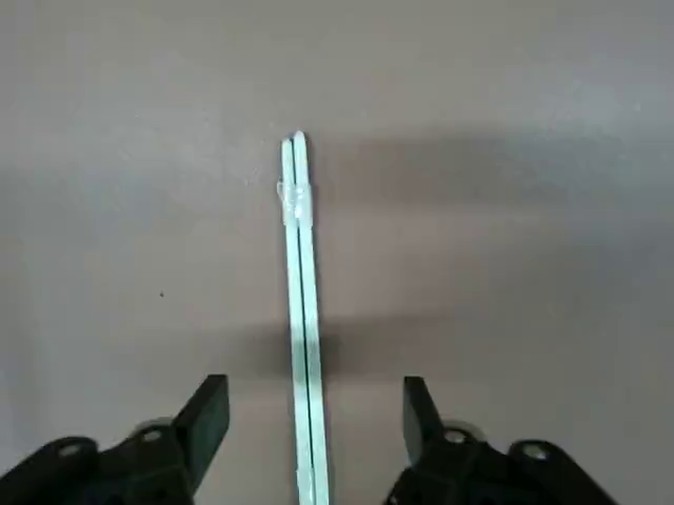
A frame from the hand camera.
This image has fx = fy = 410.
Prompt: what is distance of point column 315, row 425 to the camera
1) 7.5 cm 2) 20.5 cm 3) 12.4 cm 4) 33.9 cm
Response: 2

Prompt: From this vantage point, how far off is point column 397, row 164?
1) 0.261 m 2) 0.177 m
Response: 2

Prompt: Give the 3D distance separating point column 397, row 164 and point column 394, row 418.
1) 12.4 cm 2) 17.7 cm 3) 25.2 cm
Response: 1

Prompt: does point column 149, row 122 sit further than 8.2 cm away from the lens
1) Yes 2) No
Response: 1

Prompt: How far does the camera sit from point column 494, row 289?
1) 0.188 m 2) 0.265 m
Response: 1

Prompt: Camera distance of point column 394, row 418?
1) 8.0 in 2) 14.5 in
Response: 1

